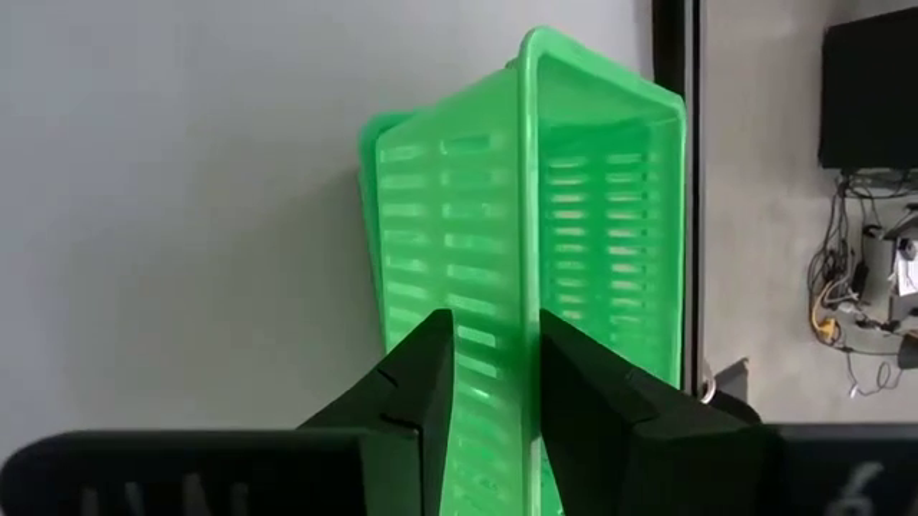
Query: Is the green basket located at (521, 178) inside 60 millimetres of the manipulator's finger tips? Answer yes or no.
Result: yes
